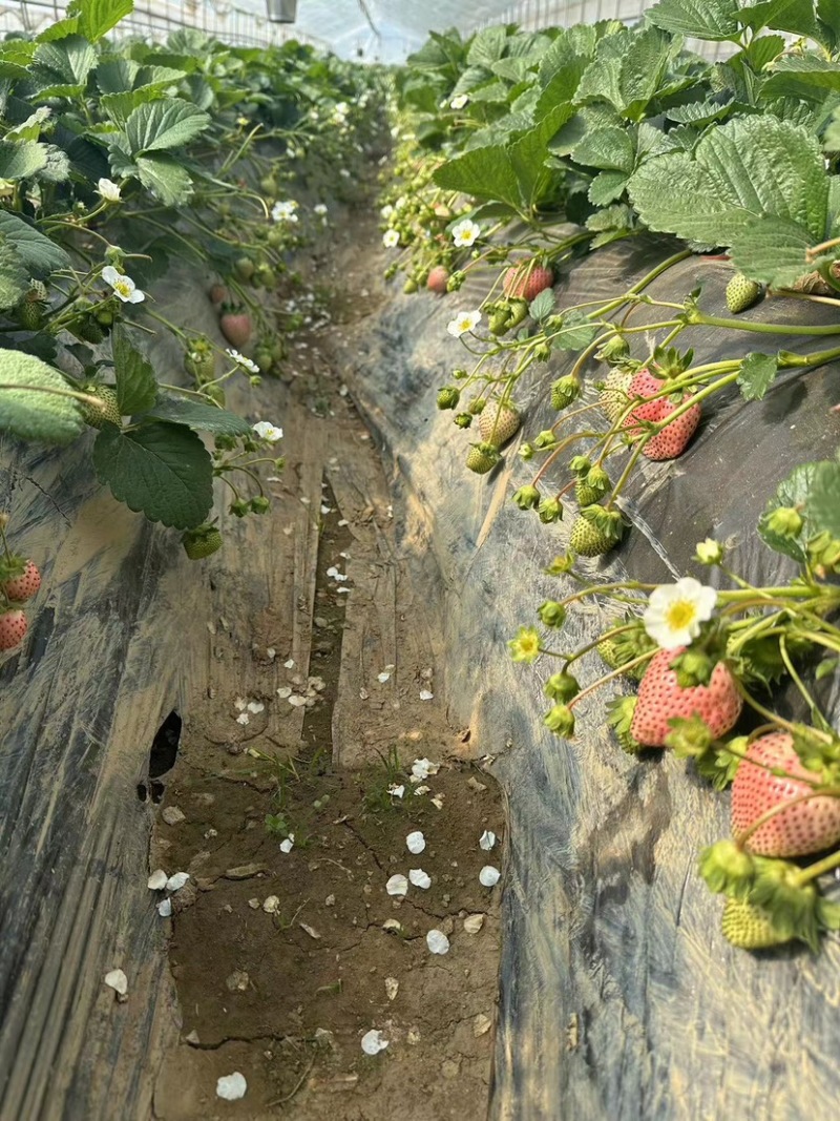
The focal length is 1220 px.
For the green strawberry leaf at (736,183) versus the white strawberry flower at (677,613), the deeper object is the green strawberry leaf.
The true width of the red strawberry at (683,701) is 3.6 cm.
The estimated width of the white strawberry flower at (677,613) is 2.5 cm.
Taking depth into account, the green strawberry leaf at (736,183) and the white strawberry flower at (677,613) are 21.2 cm apart.
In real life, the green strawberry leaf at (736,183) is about 8.2 cm long.
